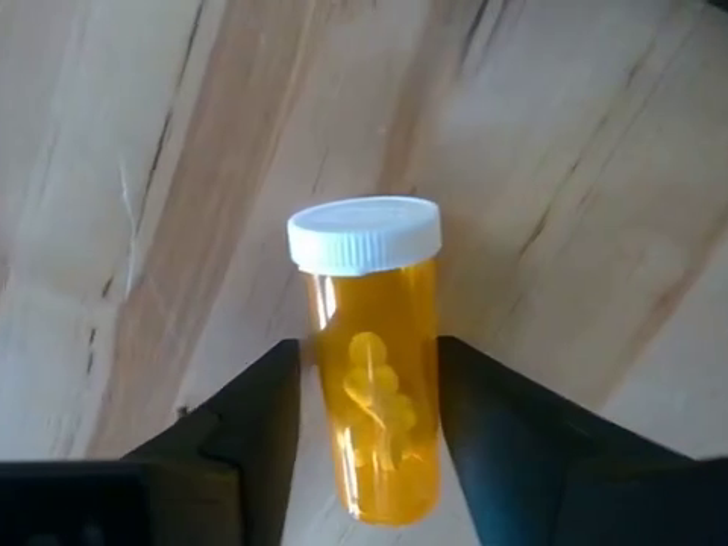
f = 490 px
Input: How far is the fingertip position from the orange medicine bottle at (372, 372)? Round it. Reply in plain English.
Output: From the fingertips, the distance to the orange medicine bottle at (372, 372) comes to 2cm.
